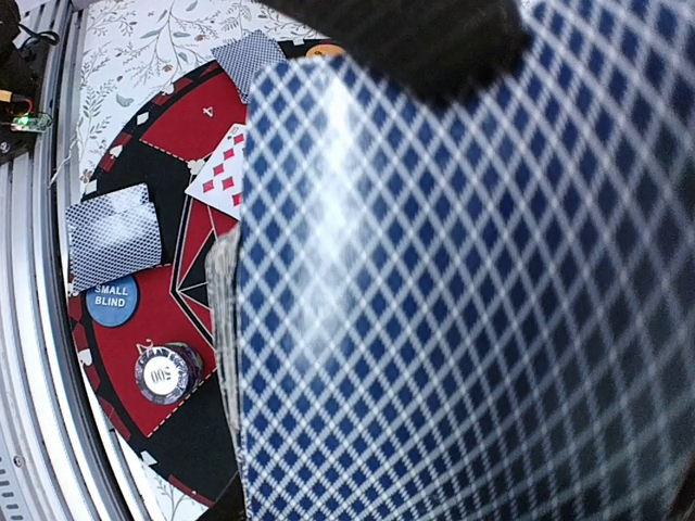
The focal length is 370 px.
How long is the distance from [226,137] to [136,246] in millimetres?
126

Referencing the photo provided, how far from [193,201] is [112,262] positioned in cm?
8.6

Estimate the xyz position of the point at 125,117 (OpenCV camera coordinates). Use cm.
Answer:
(-22.3, -14.0, 30.4)

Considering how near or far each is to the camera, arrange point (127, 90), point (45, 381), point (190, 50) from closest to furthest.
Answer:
point (45, 381), point (127, 90), point (190, 50)

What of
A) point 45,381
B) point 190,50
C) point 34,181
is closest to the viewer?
point 45,381

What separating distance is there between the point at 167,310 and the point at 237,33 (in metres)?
0.31

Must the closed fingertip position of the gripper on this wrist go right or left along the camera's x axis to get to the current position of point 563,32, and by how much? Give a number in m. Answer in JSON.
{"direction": "right", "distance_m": 0.022}

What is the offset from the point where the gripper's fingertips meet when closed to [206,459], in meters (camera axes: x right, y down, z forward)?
(-0.108, 0.097, 0.141)

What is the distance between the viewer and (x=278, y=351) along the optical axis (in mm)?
49

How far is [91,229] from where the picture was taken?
0.853 feet

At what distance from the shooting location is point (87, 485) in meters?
0.21

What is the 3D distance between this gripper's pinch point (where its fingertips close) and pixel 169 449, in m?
0.21

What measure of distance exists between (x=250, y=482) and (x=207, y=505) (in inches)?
9.64

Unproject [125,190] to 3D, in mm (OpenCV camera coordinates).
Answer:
(-188, -57, 268)

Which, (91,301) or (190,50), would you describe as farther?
(190,50)

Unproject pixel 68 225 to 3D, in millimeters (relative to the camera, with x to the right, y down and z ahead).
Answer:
(-242, -29, 255)

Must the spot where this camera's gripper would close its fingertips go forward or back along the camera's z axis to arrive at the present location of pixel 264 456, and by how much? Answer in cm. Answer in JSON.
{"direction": "back", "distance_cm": 4.3}

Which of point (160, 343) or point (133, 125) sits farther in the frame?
point (133, 125)

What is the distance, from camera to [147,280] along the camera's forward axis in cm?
26.5

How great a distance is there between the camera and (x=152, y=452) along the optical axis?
0.746 feet

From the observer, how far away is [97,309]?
9.70 inches

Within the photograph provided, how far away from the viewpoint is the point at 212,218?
28.9cm

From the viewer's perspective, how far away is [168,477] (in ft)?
0.73

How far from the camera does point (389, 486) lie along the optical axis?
0.153ft

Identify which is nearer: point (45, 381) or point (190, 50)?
point (45, 381)

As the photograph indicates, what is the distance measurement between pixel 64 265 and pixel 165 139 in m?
0.15

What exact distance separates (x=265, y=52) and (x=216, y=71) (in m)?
0.05
